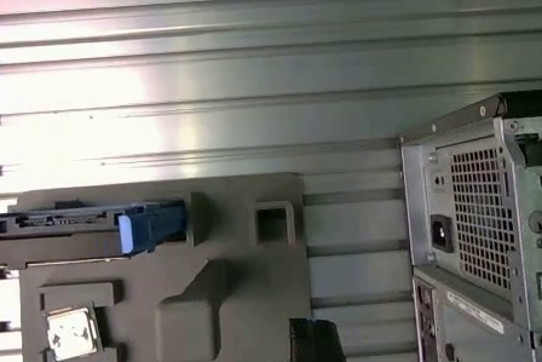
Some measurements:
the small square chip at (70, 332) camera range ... 34.3 centimetres
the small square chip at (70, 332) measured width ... 3.5 centimetres
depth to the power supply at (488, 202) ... 26.4 centimetres
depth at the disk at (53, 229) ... 21.5 centimetres
